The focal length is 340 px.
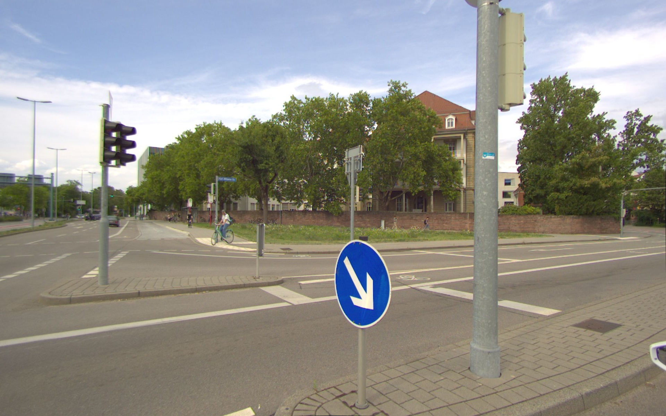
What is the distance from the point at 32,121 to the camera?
33.5 m

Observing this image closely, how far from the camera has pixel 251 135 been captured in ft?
103

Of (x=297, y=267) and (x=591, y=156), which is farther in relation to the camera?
(x=591, y=156)

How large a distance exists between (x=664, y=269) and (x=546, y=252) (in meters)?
5.50

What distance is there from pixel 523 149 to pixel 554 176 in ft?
42.8

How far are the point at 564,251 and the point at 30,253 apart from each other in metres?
22.3

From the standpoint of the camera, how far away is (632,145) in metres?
41.4

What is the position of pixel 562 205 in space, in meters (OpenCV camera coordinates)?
(29.09, -0.67, 43.73)

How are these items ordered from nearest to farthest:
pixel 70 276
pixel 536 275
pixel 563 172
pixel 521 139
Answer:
pixel 70 276, pixel 536 275, pixel 563 172, pixel 521 139

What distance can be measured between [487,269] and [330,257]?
18.8 feet

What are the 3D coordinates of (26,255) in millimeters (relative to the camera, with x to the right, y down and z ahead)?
(-10578, 1478, 11687)

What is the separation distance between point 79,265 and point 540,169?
2233 inches

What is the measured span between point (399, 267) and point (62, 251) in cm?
1242

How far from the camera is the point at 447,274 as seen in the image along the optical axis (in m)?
9.14

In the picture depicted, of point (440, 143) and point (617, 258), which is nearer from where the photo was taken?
point (617, 258)

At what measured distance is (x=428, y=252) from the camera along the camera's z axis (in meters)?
15.9

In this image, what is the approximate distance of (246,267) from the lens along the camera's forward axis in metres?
10.1

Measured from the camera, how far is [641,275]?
897 centimetres

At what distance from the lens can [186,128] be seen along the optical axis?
227ft

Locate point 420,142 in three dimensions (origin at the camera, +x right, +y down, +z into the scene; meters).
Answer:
(10.29, -7.96, 41.46)

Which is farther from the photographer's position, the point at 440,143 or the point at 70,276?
the point at 440,143

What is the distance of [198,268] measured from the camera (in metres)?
9.71

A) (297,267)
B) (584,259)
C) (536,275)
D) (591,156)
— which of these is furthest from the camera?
(591,156)
